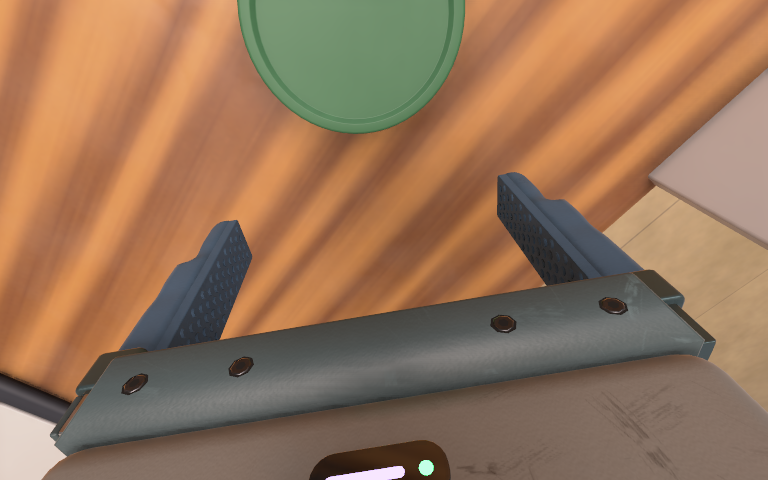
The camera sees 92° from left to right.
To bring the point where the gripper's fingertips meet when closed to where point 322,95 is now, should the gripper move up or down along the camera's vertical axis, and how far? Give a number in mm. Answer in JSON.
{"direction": "up", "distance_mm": 56}

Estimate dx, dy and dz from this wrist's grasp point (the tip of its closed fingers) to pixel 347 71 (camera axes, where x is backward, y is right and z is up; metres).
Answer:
(-0.004, -0.010, 0.065)

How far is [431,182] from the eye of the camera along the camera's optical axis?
10.32 inches

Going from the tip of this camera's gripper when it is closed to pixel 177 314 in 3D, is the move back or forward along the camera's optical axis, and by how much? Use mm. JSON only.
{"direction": "back", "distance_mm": 54}

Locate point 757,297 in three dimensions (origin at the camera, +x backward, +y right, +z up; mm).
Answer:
(-1556, 1552, -239)

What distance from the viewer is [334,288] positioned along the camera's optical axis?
30.5 cm

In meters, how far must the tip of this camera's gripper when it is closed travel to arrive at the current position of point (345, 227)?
0.115

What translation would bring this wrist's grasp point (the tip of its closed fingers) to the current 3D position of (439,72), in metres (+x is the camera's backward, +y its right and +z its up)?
(-0.006, 0.031, 0.066)

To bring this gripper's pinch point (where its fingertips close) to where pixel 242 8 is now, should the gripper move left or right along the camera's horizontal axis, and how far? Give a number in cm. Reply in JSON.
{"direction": "left", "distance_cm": 5.1}

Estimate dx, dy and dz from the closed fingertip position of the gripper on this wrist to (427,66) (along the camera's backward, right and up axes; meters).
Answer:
(-0.006, 0.025, 0.068)

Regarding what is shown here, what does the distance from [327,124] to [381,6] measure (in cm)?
5.4

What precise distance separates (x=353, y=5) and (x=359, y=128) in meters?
0.050

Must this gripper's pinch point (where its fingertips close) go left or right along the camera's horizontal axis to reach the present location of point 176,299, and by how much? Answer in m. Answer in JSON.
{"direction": "left", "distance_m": 0.058}

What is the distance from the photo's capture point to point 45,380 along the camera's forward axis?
33.5cm

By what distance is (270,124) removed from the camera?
0.234 metres

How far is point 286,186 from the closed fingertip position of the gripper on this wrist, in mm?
114

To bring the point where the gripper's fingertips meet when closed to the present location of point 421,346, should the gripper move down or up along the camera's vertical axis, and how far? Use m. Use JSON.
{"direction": "down", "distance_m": 0.030}

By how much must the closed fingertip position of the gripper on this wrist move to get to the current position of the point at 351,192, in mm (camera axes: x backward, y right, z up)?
(-98, -17, 23)

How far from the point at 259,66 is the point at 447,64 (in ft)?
0.271

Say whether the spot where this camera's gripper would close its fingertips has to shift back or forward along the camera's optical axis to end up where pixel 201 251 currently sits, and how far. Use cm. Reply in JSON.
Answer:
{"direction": "back", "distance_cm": 2.4}
